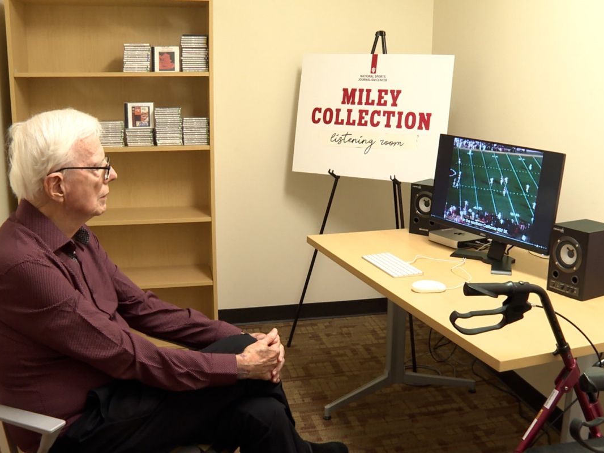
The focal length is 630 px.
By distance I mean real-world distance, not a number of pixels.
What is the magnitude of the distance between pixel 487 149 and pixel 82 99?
80.5 inches

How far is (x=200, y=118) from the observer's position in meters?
3.16

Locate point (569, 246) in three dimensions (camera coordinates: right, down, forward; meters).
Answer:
(0.88, 0.07, 2.10)

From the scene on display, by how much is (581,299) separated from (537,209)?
0.36 m

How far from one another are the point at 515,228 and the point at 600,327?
0.58m

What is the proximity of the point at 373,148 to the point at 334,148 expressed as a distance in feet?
0.70

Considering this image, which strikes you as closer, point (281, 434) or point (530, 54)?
point (281, 434)

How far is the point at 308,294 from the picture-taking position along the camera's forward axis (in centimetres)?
386

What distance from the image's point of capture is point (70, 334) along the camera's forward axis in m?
1.52

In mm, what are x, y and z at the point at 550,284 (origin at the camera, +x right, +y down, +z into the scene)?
(845, 197, 2162)

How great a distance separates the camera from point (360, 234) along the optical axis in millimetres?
2904

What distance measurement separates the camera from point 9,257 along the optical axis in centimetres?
150

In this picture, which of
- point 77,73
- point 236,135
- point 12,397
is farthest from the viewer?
point 236,135

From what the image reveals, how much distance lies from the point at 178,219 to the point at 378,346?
1.30 meters

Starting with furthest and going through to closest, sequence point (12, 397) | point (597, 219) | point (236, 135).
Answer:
point (236, 135) > point (597, 219) > point (12, 397)

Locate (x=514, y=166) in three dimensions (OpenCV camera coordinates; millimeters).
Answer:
(776, -220, 2317)

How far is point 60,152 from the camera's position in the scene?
1.65 meters

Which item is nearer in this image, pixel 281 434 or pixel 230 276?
pixel 281 434

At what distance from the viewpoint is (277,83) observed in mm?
3551

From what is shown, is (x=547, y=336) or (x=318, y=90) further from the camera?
(x=318, y=90)

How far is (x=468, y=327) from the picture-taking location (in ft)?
6.02

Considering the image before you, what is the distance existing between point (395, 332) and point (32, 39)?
2284 millimetres

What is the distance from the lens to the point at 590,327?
1.83 metres
